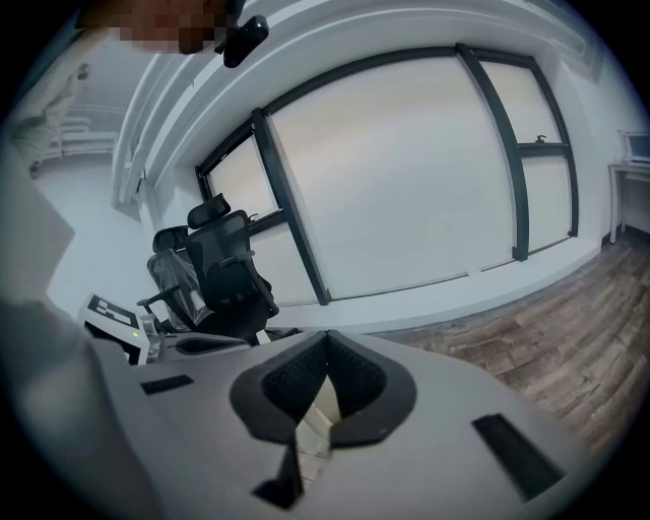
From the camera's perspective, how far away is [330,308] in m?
1.184

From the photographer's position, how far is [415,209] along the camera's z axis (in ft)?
2.913

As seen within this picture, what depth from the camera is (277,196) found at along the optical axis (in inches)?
41.84

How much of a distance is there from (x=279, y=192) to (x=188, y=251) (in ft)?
2.564

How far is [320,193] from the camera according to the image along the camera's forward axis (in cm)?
104.5

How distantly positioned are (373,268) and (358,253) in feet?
0.531

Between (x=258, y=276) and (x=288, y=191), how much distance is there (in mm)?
685

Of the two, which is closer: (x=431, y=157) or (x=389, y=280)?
(x=431, y=157)

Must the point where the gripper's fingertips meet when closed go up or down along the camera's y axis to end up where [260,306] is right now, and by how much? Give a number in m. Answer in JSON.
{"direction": "down", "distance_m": 0.201}

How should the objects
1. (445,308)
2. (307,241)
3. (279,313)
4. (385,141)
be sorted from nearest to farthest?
(445,308) < (385,141) < (307,241) < (279,313)

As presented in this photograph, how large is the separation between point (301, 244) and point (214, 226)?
0.617 m

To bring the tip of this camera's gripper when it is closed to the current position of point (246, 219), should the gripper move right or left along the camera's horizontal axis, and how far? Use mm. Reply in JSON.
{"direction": "left", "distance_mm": 509}

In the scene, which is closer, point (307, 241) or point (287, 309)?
point (307, 241)

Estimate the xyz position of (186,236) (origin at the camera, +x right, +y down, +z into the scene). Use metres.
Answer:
(-1.095, -0.150, 0.953)

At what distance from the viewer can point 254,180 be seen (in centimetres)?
113.7

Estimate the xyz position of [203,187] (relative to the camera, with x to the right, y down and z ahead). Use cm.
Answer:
(-127.8, -71.1, 127.4)

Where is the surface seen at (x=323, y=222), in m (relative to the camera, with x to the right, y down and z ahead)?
(-0.018, -0.238, 1.109)

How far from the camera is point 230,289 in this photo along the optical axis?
2.901ft

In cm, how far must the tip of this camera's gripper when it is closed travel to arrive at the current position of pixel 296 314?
125.9

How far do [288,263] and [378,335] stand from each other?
87.9cm

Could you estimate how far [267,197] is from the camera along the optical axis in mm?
1152

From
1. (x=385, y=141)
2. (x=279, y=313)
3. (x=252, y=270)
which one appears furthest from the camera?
(x=279, y=313)

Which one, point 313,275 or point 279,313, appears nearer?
point 313,275

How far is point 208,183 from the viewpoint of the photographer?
4.212 feet

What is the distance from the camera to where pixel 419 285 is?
3.349 feet

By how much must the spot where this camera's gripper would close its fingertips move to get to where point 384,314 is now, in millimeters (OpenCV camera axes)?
(379, 323, 799)

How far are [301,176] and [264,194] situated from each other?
13.59 inches
